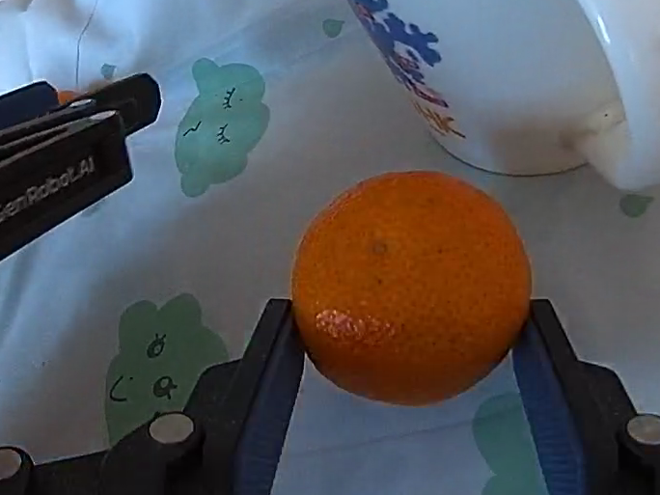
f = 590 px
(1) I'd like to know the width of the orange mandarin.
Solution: 1.8 inches
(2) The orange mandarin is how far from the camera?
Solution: 3.9 inches
